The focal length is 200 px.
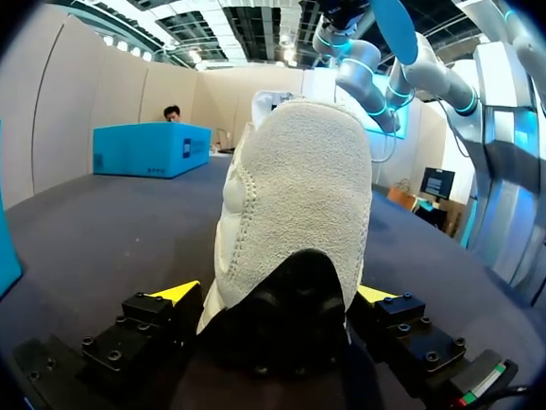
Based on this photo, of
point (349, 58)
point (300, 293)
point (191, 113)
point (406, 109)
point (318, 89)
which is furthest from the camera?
point (191, 113)

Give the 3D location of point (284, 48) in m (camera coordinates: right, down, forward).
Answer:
(0.283, -3.945, 3.900)

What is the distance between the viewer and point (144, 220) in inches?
8.62

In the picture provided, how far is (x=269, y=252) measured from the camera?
2.69 inches

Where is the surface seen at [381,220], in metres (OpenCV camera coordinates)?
(0.212, 0.029, 0.352)

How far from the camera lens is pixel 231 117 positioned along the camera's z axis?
234.6 cm

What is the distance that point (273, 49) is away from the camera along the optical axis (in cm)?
405.2

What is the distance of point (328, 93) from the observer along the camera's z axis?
181.9 cm

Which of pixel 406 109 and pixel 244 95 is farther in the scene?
pixel 244 95

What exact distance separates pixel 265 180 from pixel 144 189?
1.232ft

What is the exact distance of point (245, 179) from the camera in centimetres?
7.5

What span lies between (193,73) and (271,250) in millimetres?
3021

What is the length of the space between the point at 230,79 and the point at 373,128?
185.4 centimetres

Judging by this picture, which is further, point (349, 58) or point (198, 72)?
point (198, 72)

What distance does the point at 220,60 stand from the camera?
4248mm

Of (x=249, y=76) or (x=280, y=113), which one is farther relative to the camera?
(x=249, y=76)

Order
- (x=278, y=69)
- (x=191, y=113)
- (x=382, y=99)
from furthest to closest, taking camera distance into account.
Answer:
(x=191, y=113), (x=278, y=69), (x=382, y=99)

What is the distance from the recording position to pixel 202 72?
2228 millimetres

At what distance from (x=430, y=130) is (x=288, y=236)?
10.034 ft

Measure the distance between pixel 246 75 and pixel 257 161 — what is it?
106.42 inches

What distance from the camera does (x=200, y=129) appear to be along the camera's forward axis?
61.4 cm

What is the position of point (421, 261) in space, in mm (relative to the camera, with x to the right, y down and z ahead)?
(201, 74, 207)

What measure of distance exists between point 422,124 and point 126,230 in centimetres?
297.4
